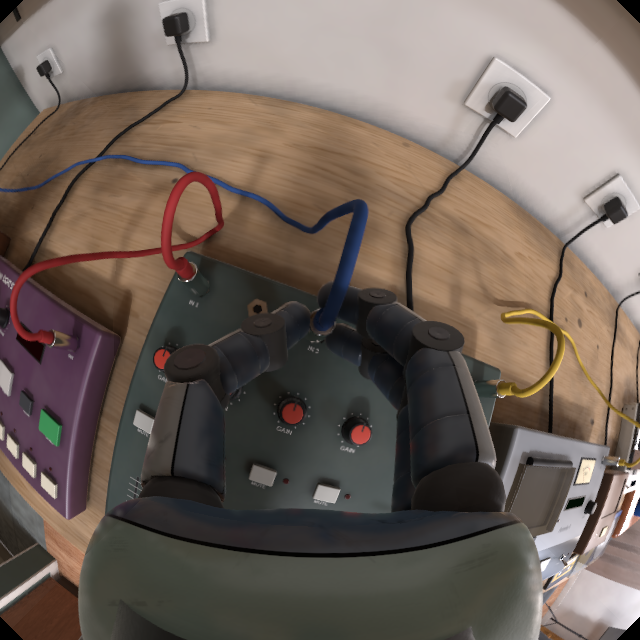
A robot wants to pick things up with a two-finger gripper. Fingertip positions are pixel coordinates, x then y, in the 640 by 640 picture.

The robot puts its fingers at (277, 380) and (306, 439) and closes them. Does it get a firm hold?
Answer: No

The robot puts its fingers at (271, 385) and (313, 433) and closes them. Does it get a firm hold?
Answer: Yes

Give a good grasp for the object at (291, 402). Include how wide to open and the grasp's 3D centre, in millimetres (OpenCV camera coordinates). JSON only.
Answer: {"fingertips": [[259, 411], [324, 409]], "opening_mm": 42, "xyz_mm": [-18, 57, 158]}

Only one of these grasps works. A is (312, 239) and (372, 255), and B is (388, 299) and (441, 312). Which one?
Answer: A

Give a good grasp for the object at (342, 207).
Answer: [[308, 240], [374, 247]]

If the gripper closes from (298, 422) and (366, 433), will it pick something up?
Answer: No

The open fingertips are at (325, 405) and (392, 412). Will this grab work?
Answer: No

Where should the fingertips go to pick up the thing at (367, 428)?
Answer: [[334, 453], [374, 408]]

